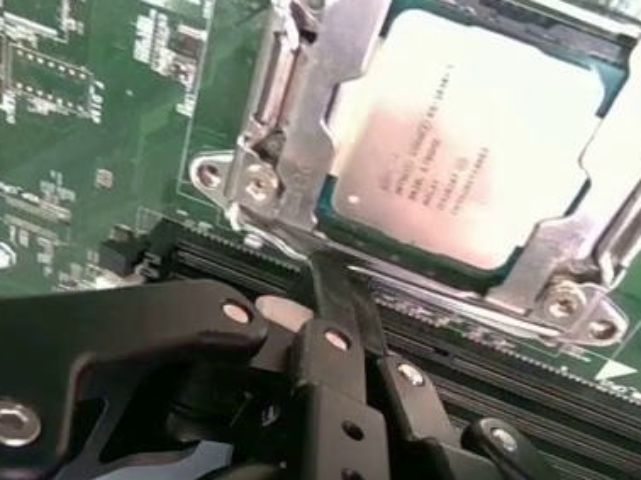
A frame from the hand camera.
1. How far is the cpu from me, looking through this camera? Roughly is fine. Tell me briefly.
It's about 5 inches away.
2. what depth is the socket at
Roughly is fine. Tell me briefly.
6 inches, roughly.
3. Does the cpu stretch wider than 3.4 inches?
No.
